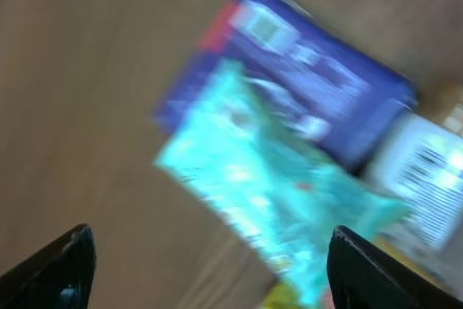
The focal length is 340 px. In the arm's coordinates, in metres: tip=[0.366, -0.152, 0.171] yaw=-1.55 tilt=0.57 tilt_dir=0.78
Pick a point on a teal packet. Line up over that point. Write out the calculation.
Teal packet: at (276, 190)
Where the gripper would land: (290, 173)
Error right in the image ≈ -0.008 m
Error up in the image ≈ -0.010 m
Image right, in the arm's axes = (cos(yaw), sin(yaw)) = (cos(-1.55), sin(-1.55)) = (0.021, -1.000)
Image up, in the arm's axes = (-sin(yaw), cos(yaw)) = (1.000, 0.021)
Move = error right × image right + error up × image up = -0.008 × (0.021, -1.000) + (-0.010) × (1.000, 0.021) = (-0.010, 0.008) m
New position = tip + move = (0.366, -0.152) + (-0.010, 0.008) = (0.356, -0.144) m
Length of the move = √((-0.010)² + 0.008²) = 0.013 m
Lined up to begin with (within 0.02 m)? 0.013 < 0.02, so yes
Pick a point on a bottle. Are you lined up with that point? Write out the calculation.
Bottle: at (432, 179)
Where the gripper would land: (290, 173)
Error right in the image ≈ 0.076 m
Error up in the image ≈ -0.001 m
Image right, in the arm's axes = (cos(yaw), sin(yaw)) = (cos(-1.55), sin(-1.55)) = (0.021, -1.000)
Image up, in the arm's axes = (-sin(yaw), cos(yaw)) = (1.000, 0.021)
Move = error right × image right + error up × image up = 0.076 × (0.021, -1.000) + (-0.001) × (1.000, 0.021) = (0.001, -0.076) m
New position = tip + move = (0.366, -0.152) + (0.001, -0.076) = (0.367, -0.228) m
Length of the move = √(0.001² + (-0.076)²) = 0.076 m
Lined up (within 0.02 m)? 0.076 ≥ 0.02, so no
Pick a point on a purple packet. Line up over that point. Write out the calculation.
Purple packet: at (317, 69)
Where the gripper would land: (290, 173)
Error right in the image ≈ 0.013 m
Error up in the image ≈ 0.063 m
Image right, in the arm's axes = (cos(yaw), sin(yaw)) = (cos(-1.55), sin(-1.55)) = (0.021, -1.000)
Image up, in the arm's axes = (-sin(yaw), cos(yaw)) = (1.000, 0.021)
Move = error right × image right + error up × image up = 0.013 × (0.021, -1.000) + 0.063 × (1.000, 0.021) = (0.063, -0.012) m
New position = tip + move = (0.366, -0.152) + (0.063, -0.012) = (0.429, -0.164) m
Length of the move = √(0.063² + (-0.012)²) = 0.064 m
Lined up to begin with (within 0.02 m)? 0.064 ≥ 0.02, so no
